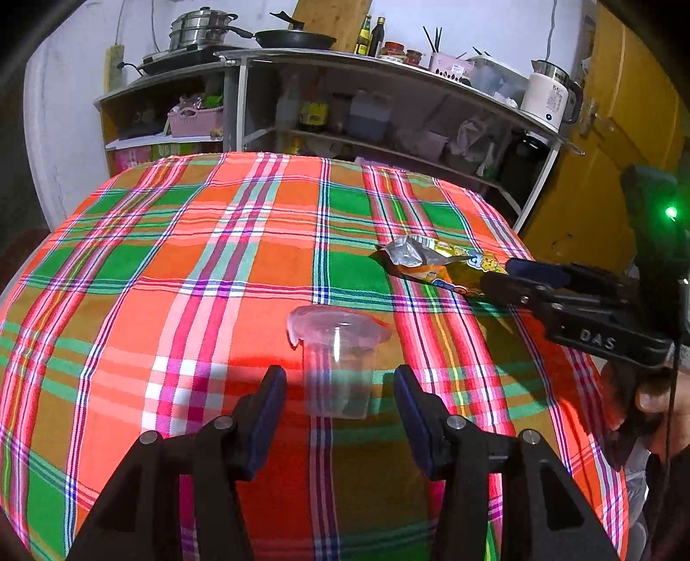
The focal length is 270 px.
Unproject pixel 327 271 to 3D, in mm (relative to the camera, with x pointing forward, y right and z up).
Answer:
(182, -10, 21)

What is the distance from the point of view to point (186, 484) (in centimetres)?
8.0

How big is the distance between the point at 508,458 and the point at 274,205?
0.24 metres

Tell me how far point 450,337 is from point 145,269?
0.22 meters

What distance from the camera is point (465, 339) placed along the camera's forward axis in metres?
0.16

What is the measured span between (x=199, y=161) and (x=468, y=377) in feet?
1.24

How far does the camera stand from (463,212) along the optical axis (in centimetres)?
29.2

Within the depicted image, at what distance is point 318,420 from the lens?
0.377 feet

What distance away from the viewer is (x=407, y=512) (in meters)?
0.09

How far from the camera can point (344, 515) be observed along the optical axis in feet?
0.28

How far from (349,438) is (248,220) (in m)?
0.18

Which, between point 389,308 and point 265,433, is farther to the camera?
point 389,308

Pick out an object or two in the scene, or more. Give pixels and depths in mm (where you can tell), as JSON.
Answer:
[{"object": "yellow snack wrapper", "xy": [436, 263], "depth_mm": 179}, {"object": "clear plastic cup", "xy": [339, 367]}]

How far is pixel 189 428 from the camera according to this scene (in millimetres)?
97

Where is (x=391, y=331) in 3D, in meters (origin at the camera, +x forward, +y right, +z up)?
(0.158, 0.030, -0.018)

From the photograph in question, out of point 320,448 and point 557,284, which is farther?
point 557,284

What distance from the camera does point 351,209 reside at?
0.25m

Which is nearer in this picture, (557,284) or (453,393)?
(453,393)
